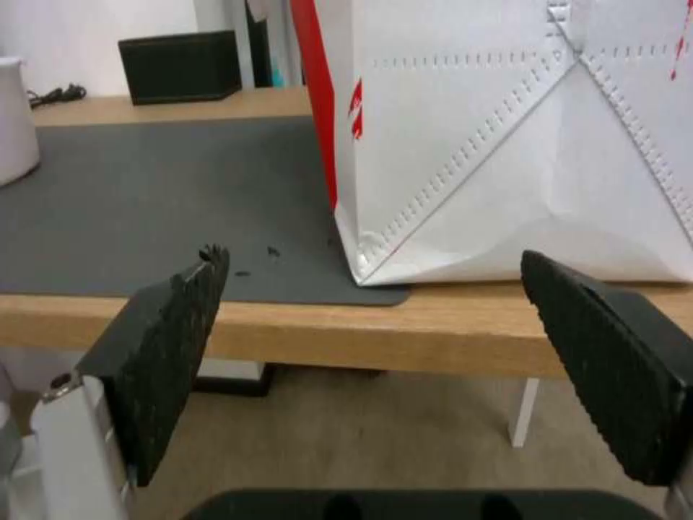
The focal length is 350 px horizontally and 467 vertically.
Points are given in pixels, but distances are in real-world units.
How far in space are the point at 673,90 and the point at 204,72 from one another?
0.736 meters

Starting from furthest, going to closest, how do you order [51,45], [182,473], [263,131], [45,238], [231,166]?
[182,473]
[51,45]
[263,131]
[231,166]
[45,238]

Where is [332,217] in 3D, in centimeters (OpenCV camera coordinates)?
(-1.3, -2.9, 31.0)

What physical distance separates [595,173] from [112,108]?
874 millimetres

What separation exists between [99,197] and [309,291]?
0.285 m

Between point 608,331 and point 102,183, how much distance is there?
0.484 metres

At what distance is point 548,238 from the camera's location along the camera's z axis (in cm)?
21.2

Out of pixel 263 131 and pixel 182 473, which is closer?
pixel 263 131

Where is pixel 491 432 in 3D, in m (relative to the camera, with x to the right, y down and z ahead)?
(0.438, 0.393, 1.063)

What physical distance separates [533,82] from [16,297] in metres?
0.361

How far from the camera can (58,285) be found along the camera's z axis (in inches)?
10.22

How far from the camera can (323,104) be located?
23.3cm

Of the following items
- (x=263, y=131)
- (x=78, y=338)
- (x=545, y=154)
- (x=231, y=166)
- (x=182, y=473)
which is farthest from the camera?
(x=182, y=473)

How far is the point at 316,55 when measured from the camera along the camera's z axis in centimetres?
22.3

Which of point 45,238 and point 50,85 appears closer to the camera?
point 45,238

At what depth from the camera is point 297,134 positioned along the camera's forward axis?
0.503m

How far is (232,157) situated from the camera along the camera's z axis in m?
0.446

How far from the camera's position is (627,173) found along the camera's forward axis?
0.638ft

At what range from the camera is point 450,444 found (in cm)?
103.6

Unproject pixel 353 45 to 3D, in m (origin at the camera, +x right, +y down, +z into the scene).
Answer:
(0.003, -0.088, 0.190)

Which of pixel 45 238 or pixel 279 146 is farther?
pixel 279 146

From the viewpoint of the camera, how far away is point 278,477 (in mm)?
1001

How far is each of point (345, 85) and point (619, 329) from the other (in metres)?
0.163
